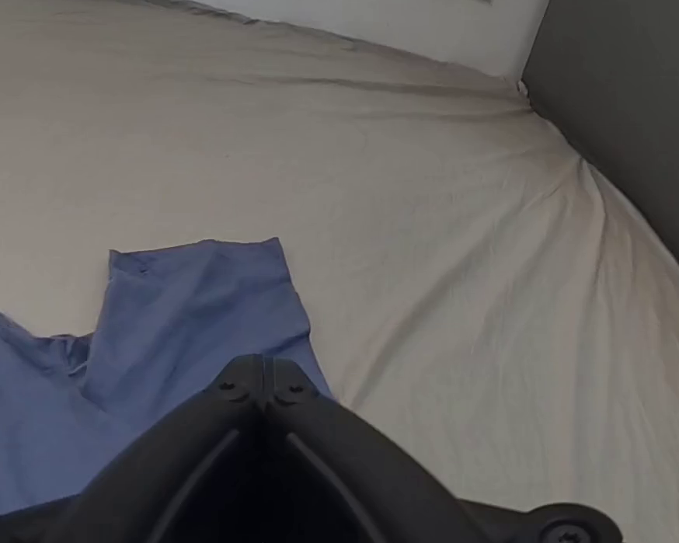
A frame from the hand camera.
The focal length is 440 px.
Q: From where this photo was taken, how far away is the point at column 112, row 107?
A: Approx. 52.9 cm
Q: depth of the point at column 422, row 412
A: Approx. 36.2 cm
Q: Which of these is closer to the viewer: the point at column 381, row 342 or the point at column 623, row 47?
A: The point at column 381, row 342
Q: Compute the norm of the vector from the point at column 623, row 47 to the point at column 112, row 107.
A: Approx. 103.9 cm
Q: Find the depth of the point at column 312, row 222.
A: Approx. 48.6 cm
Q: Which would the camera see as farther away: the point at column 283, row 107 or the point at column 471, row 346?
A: The point at column 283, row 107
